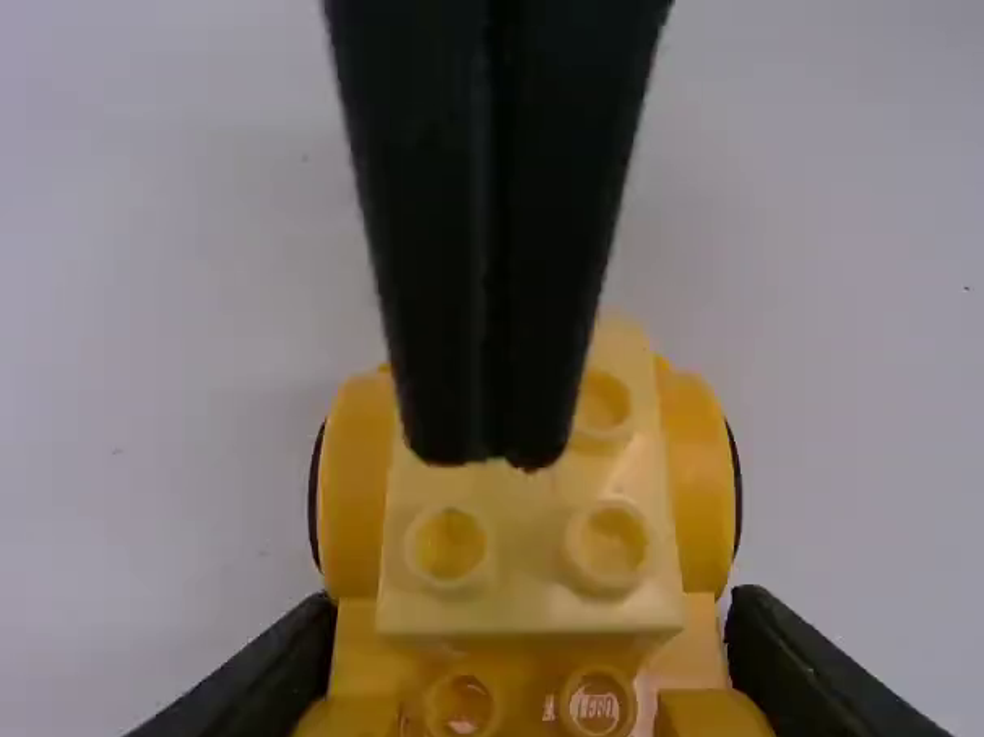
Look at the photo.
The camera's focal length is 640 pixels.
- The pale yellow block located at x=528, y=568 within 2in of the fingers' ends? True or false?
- True
